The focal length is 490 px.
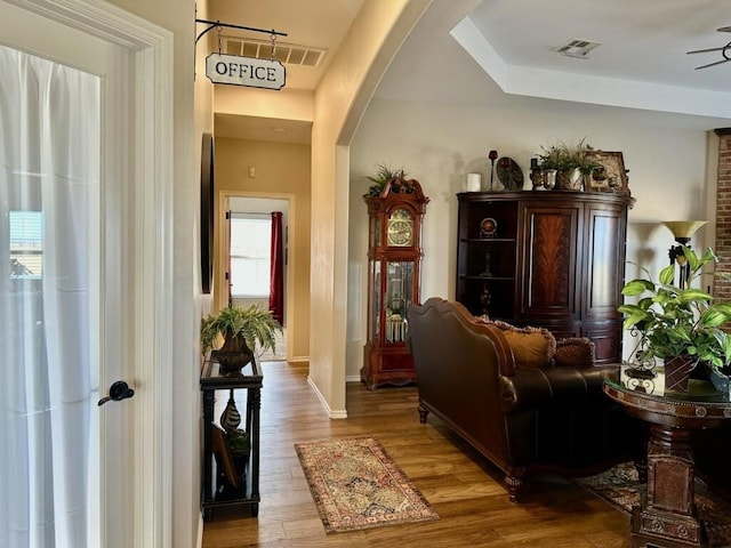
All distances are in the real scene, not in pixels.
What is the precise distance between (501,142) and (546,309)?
1.98m

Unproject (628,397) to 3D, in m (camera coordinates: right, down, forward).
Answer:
(1.21, 0.57, 2.26)

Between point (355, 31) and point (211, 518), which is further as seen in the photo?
point (355, 31)

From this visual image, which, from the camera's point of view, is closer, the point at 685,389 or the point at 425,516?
the point at 685,389

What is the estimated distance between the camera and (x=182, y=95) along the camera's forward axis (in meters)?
1.84

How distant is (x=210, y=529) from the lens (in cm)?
252

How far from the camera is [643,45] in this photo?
4.33 m

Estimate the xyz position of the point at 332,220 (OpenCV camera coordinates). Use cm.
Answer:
(-28, -46, 424)

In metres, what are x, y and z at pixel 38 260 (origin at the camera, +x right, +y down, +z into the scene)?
(-0.98, -0.04, 1.47)

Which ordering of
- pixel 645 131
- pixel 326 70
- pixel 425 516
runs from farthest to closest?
pixel 645 131 → pixel 326 70 → pixel 425 516

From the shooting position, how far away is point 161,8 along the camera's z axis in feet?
5.73

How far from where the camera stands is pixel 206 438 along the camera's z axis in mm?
2561

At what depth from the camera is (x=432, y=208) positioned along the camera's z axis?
5.46 meters

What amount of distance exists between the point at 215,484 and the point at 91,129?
1988mm

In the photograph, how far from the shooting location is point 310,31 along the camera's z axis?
3.86 meters

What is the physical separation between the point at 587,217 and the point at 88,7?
4798 mm

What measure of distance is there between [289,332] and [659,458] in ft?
15.4

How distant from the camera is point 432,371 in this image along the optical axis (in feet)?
12.3

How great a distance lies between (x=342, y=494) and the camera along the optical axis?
9.43ft

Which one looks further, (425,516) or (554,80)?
(554,80)

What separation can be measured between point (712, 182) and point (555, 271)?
2.91m

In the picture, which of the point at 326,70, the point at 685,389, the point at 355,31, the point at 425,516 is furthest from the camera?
the point at 326,70

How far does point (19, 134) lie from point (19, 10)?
1.12ft
